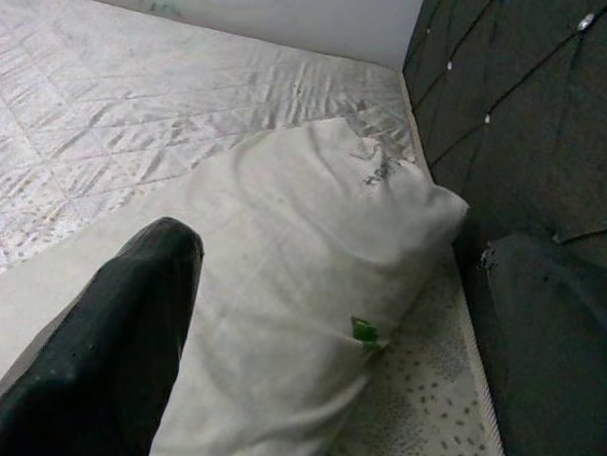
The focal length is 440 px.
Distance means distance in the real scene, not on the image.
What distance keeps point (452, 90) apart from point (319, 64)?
1.590 feet

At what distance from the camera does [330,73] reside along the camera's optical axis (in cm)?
115.5

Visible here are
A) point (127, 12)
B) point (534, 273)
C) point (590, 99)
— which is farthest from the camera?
point (127, 12)

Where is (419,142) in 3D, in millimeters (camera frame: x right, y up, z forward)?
(254, 184, 949)

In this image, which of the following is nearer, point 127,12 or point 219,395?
point 219,395

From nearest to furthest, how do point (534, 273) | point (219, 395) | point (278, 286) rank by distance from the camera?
point (534, 273) → point (219, 395) → point (278, 286)

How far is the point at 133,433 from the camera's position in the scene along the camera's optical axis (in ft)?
0.229

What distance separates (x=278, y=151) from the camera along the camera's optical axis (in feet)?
1.815

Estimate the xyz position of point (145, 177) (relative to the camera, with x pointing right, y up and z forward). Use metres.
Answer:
(-0.251, 0.080, 0.700)

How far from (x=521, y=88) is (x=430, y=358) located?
365 mm

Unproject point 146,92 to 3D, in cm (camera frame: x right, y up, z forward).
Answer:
(-32.6, 28.1, 91.3)

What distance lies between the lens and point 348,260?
1.371 ft

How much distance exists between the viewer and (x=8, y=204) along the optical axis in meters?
0.599

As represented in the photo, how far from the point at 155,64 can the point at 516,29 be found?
774 mm

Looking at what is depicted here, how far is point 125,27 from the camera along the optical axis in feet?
3.817

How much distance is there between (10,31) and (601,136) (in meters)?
1.177

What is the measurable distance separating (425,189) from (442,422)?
0.271 metres

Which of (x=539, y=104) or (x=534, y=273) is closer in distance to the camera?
(x=534, y=273)

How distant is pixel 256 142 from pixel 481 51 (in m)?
0.417

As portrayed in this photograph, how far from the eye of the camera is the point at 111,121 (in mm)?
803

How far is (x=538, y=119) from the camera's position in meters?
0.516

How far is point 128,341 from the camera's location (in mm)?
65

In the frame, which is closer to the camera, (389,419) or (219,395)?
(219,395)
